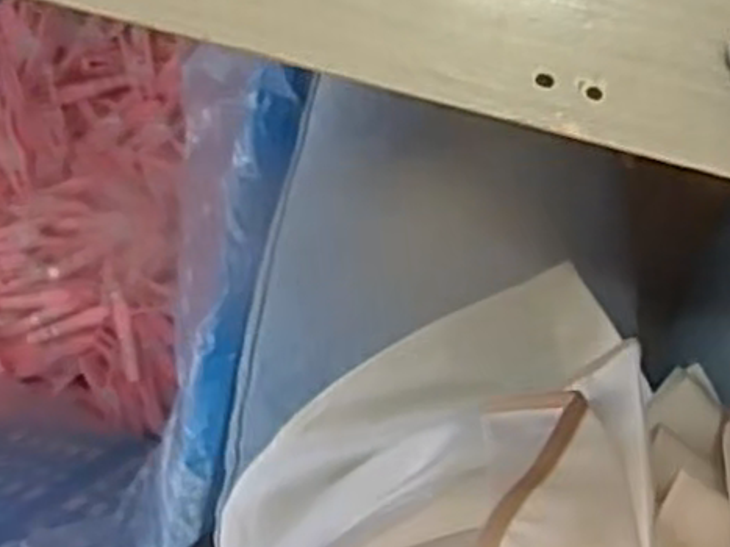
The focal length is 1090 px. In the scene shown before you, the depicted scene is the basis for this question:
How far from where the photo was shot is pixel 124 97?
38.27 inches

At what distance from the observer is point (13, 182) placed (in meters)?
0.97

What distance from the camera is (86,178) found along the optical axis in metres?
0.98

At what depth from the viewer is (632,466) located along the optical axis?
1.117 ft

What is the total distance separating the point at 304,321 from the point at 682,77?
263 mm

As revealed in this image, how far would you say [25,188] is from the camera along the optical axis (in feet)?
3.19

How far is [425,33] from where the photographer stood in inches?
12.10

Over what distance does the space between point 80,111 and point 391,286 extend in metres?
0.55

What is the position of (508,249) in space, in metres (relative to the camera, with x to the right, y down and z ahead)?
(0.069, -0.011, 0.508)

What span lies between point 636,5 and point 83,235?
2.491 feet

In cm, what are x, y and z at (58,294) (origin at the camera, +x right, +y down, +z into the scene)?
(-26.5, 2.0, 98.9)

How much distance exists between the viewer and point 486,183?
507 millimetres

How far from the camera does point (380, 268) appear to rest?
1.654 feet

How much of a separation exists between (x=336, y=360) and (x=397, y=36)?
0.22 m

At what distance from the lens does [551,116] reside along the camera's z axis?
30.5 centimetres

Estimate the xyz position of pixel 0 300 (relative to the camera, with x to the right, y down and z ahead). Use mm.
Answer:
(-317, 25, 1000)
